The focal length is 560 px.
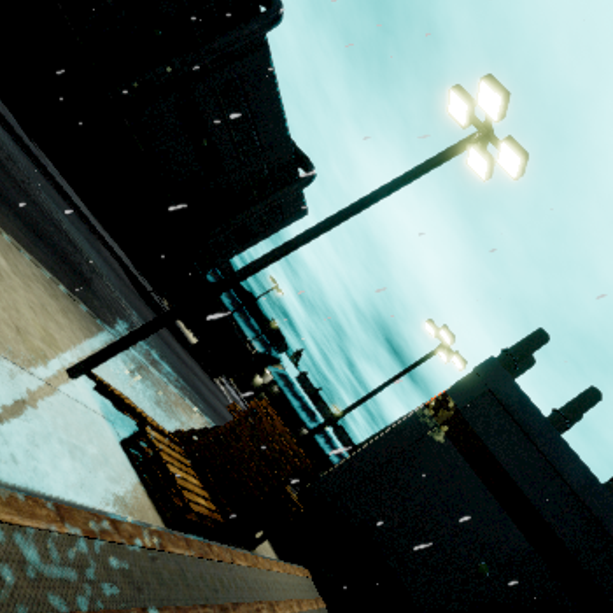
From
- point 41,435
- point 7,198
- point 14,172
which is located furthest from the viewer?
point 14,172

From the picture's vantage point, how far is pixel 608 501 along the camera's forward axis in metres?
17.9

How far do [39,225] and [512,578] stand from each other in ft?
65.3

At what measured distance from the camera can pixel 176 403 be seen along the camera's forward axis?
2050 centimetres

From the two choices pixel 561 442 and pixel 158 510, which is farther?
pixel 561 442

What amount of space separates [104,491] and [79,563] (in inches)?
235

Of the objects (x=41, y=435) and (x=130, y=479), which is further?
(x=130, y=479)

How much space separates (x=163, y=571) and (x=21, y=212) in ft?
57.2

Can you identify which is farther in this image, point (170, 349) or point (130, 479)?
point (170, 349)

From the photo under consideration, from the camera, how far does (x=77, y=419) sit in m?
9.85

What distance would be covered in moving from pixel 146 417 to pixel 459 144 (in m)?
8.64

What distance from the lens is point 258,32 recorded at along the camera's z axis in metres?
35.6

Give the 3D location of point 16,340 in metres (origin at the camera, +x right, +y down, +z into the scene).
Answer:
(-4.44, 0.64, 9.73)

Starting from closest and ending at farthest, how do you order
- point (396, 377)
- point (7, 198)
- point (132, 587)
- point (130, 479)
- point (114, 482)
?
point (132, 587) → point (114, 482) → point (130, 479) → point (7, 198) → point (396, 377)

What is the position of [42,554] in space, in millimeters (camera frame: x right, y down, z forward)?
(-1271, 1242, 2874)

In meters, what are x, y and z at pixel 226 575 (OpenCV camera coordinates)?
(-0.78, 2.76, 5.60)

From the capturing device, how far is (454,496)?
19.1m

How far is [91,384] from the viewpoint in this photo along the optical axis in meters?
12.1

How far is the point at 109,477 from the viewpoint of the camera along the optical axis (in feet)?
30.5

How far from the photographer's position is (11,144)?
2776cm

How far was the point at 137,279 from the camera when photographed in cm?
4101

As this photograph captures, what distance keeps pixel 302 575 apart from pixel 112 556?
7.55 metres

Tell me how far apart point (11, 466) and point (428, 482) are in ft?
51.6
